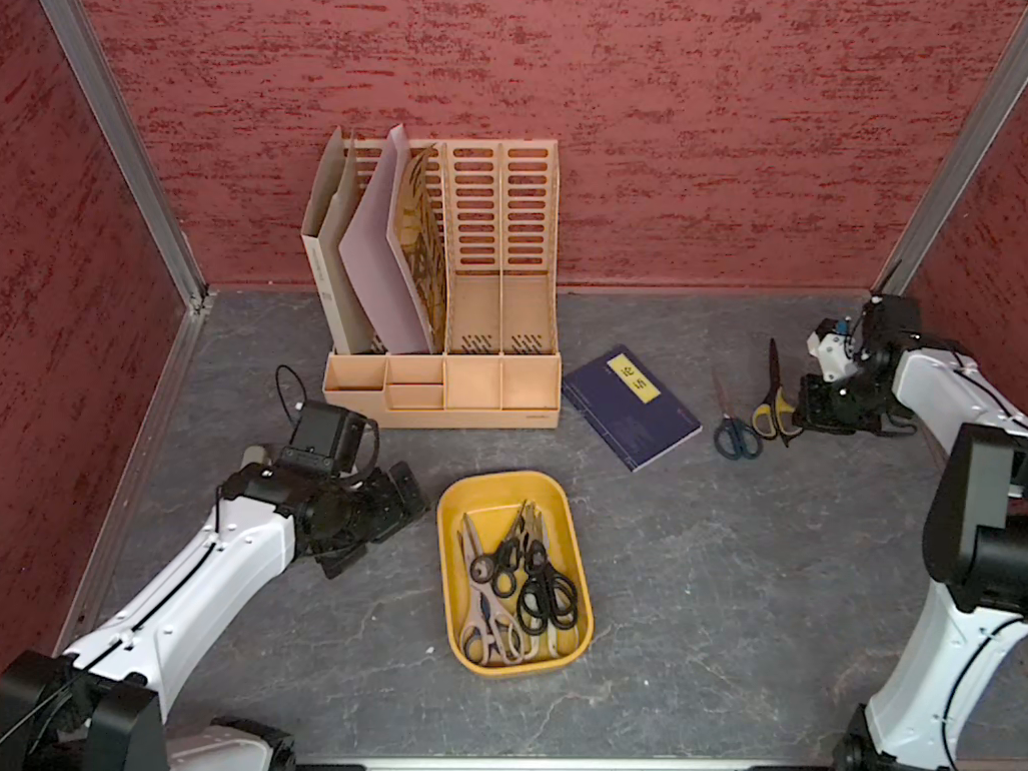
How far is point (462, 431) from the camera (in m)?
1.05
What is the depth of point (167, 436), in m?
1.07
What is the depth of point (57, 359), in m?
0.90
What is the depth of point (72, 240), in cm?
93.3
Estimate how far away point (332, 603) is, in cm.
89.4
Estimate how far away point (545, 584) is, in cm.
86.9
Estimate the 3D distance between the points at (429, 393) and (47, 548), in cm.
51.2
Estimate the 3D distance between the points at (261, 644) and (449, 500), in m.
0.28
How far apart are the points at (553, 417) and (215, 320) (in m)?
0.59
